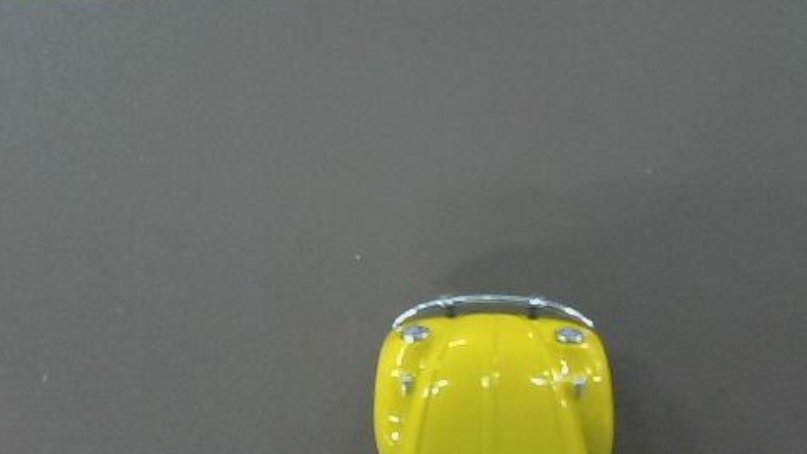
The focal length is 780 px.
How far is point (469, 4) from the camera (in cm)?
21.0
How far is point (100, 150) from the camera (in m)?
0.200
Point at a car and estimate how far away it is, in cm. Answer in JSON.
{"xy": [491, 444], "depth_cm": 13.4}
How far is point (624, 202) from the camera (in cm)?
19.5
